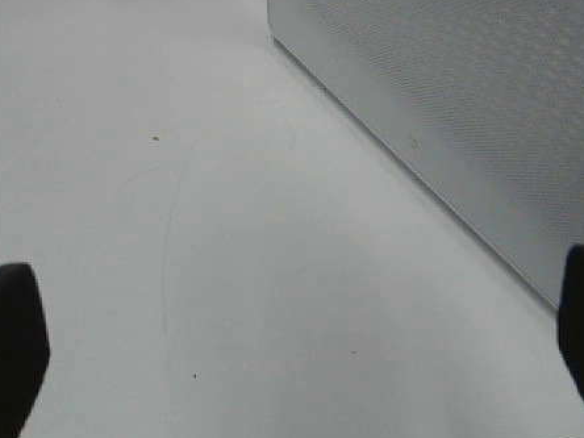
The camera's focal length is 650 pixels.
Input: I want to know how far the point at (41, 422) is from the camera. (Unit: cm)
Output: Depth: 36.1 cm.
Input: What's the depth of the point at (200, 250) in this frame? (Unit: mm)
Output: 419 mm or so.
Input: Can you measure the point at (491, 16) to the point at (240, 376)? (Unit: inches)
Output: Around 9.1 in, point to point.
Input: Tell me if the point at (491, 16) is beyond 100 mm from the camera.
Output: yes
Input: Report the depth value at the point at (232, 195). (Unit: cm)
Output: It's roughly 44.4 cm from the lens.
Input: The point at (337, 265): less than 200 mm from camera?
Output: no
